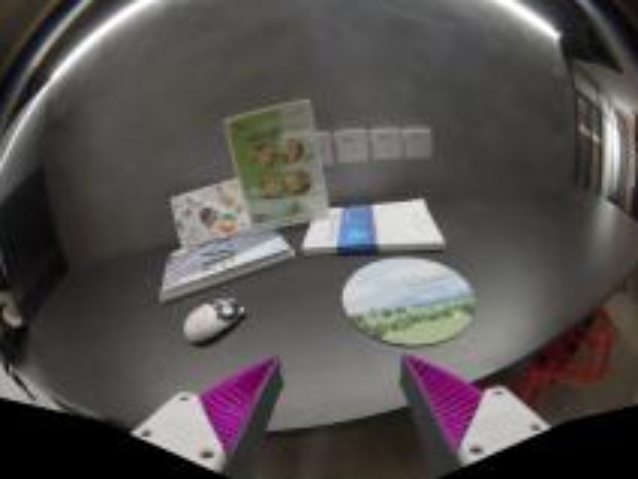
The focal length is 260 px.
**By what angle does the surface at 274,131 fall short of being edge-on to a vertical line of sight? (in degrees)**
1

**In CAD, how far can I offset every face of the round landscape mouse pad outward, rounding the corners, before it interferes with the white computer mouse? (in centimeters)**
16

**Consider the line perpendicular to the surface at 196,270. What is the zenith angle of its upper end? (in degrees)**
3

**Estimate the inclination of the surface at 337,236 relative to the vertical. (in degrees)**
88

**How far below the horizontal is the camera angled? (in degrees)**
25

